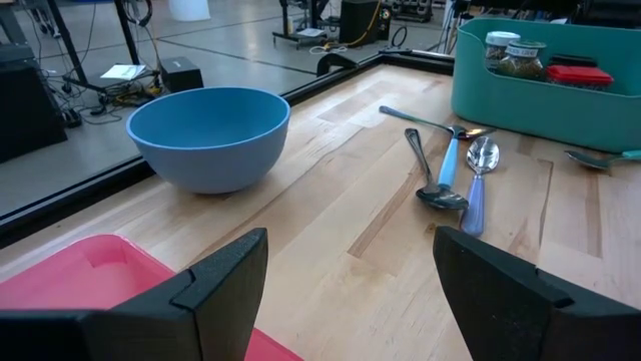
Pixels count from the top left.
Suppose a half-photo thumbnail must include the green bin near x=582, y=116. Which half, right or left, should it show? right
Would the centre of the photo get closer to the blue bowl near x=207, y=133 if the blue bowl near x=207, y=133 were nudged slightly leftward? no
